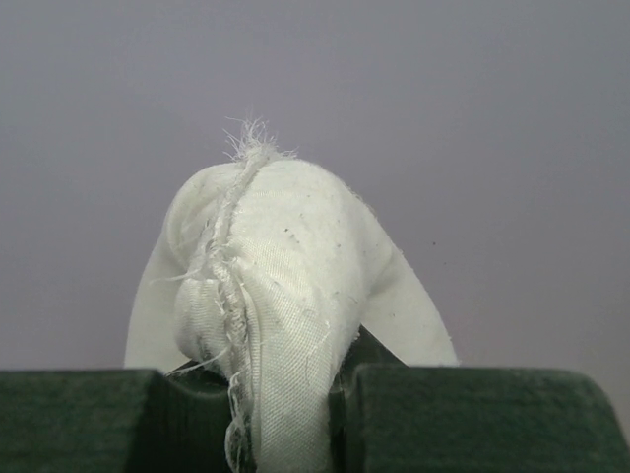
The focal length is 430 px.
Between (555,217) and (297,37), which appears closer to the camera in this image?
(297,37)

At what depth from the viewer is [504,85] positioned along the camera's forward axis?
0.417 m

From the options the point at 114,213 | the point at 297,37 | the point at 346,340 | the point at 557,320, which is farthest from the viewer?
the point at 557,320

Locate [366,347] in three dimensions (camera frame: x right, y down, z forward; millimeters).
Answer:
(11, 23, 88)

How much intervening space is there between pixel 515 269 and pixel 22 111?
55.2cm

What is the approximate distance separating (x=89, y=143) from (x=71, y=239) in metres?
0.111

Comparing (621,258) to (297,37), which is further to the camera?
(621,258)

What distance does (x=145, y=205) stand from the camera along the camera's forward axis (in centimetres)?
45.4

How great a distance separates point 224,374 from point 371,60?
1.267 ft

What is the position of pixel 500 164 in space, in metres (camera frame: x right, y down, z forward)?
(0.200, -0.078, 0.451)

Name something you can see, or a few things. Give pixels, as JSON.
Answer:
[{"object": "pillow", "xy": [290, 256]}]

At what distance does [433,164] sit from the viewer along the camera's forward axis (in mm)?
449

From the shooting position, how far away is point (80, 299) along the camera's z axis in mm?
494

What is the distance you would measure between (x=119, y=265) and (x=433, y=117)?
37.5 centimetres

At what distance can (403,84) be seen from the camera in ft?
1.356

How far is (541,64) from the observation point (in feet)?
1.345

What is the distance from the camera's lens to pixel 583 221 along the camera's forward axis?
1.584 ft

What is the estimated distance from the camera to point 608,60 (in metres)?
0.411
